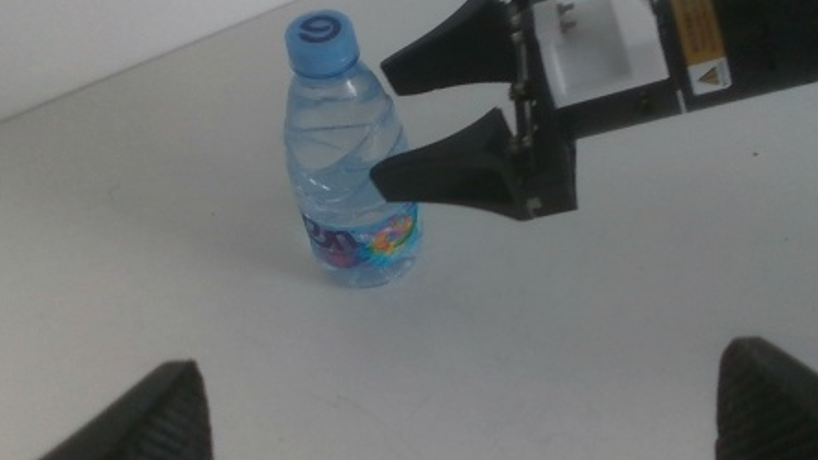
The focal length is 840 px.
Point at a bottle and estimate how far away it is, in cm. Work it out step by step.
Position in the image: (348, 157)
Edge pixels: (286, 159), (405, 137)
Size in pixels = sqrt((405 - 286)^2 + (159 - 137)^2) = 121 px
Real size: about 6.2 cm
Depth = focal length * real size / size in pixels = 840 * 6.2 / 121 = 43.0 cm
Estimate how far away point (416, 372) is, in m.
0.449
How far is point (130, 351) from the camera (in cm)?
47.6
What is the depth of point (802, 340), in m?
0.437
